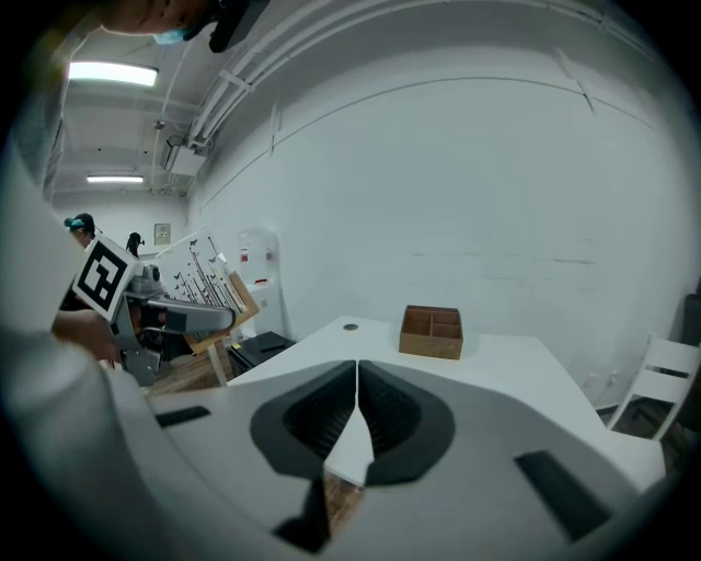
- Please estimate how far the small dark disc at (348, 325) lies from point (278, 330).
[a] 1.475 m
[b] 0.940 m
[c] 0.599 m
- [b]
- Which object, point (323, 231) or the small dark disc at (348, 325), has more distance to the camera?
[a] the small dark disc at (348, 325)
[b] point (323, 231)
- [b]
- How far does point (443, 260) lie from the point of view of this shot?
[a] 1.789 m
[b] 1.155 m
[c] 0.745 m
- [c]
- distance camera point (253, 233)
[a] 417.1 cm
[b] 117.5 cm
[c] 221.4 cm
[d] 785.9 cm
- [b]
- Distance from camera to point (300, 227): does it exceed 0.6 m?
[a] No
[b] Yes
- [b]
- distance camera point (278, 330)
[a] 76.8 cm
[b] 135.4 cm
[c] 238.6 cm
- [b]
